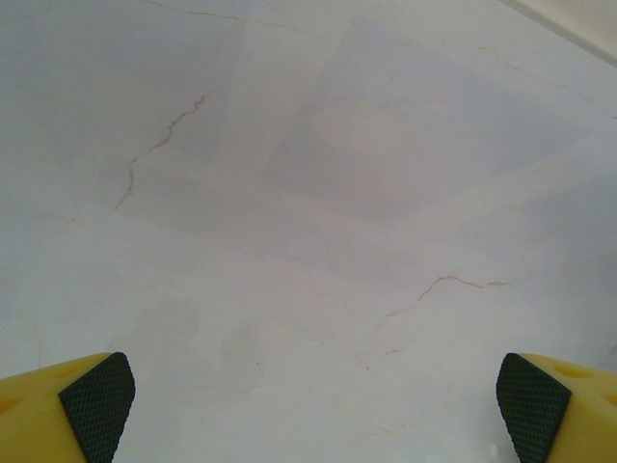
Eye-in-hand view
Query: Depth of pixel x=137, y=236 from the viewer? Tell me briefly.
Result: 21.5 centimetres, roughly.
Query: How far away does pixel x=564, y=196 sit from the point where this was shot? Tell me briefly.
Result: It's roughly 34.4 centimetres from the lens.
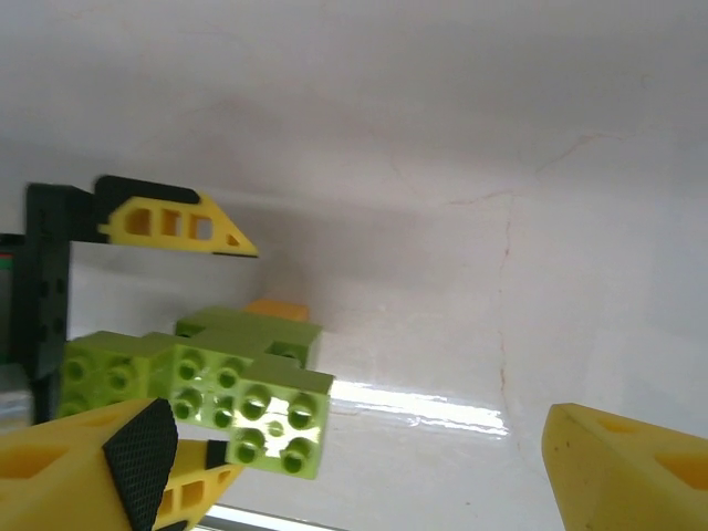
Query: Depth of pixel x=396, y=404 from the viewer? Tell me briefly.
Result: 27.1 centimetres, roughly.
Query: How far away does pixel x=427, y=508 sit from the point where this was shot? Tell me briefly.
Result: It's roughly 27.6 centimetres from the lens.
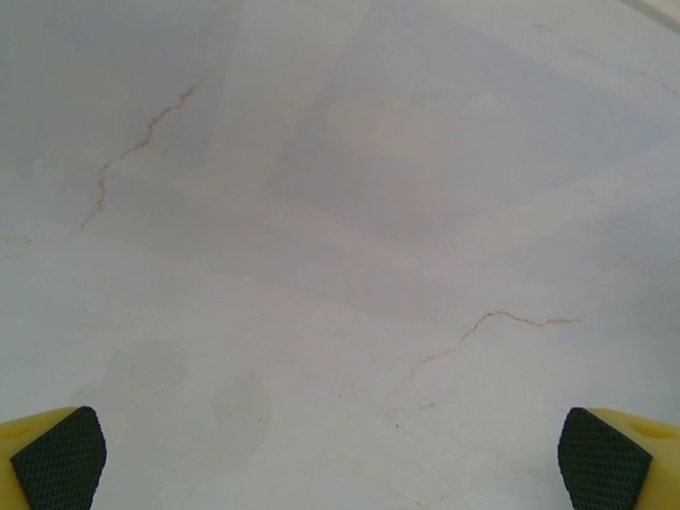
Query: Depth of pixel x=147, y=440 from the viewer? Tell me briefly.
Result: 20.2 centimetres, roughly.
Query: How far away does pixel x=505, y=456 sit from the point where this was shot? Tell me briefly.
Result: It's roughly 26.6 centimetres from the lens.
